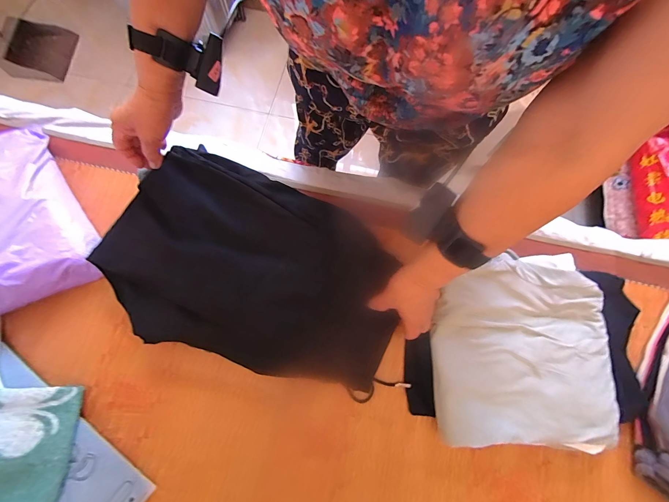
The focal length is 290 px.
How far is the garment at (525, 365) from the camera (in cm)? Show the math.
Edges: (525, 257), (525, 445)
Actual size ≈ 28.1 cm
Size in the image = 445 - 257 = 188 px
Distance from the camera = focal length * actual size / size in the image = 290 * 28.1 / 188 = 43.3 cm
